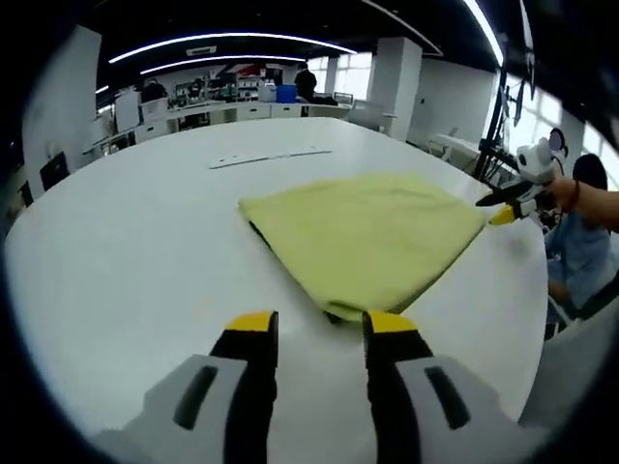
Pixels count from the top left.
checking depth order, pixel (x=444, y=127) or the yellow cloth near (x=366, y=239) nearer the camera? yellow cloth near (x=366, y=239)
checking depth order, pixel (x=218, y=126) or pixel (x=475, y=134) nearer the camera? pixel (x=218, y=126)
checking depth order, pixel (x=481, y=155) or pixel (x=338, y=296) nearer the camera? pixel (x=338, y=296)
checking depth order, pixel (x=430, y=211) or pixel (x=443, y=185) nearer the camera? pixel (x=430, y=211)
